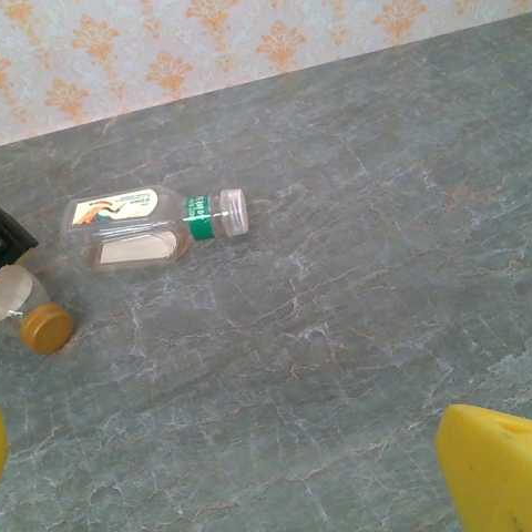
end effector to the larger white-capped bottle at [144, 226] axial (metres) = 0.27
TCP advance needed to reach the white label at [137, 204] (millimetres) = 288
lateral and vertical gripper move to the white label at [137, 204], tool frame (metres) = left: 0.07 / down: 0.05
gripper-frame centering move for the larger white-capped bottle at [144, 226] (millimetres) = left: 63 / down: 60
